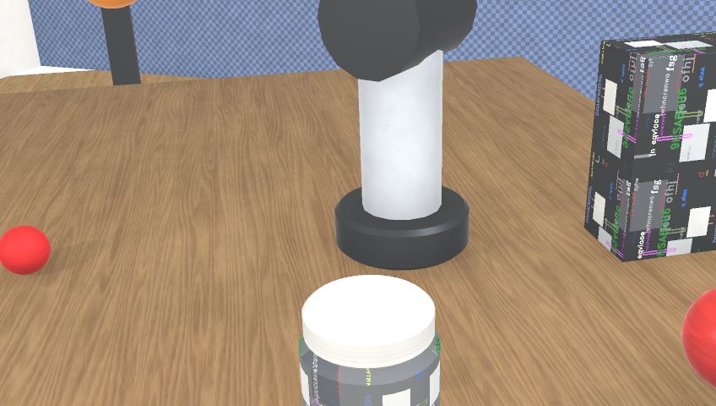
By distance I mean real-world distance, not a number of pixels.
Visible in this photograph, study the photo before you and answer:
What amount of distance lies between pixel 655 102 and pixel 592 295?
148 millimetres

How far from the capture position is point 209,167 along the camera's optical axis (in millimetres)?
848

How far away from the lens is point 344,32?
1.865 ft

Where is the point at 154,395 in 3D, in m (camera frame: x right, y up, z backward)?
(-0.126, -0.119, -0.482)

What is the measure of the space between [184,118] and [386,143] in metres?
0.49

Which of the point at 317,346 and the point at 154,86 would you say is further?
the point at 154,86

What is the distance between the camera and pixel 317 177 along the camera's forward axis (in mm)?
812

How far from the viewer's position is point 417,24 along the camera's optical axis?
53.4 centimetres

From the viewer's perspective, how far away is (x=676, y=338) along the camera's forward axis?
20.44 inches

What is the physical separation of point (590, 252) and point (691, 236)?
7.9 cm

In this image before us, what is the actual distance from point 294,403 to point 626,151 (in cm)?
31.6

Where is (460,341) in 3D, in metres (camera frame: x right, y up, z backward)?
(0.069, -0.093, -0.525)

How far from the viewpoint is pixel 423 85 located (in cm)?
58.4

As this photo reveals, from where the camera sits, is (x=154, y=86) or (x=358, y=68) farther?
(x=154, y=86)

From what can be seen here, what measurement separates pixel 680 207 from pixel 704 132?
0.06 metres

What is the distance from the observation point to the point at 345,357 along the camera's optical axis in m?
0.33

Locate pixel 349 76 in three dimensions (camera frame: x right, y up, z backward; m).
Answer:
(-0.014, 0.194, -1.197)

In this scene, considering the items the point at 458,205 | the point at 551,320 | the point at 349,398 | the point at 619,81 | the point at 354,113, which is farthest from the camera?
the point at 354,113

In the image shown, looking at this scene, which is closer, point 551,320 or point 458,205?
point 551,320

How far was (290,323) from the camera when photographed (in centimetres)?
55.3

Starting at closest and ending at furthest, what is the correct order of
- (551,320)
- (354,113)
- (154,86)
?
1. (551,320)
2. (354,113)
3. (154,86)

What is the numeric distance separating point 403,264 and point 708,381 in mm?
238

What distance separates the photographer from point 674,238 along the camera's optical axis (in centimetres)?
61.9
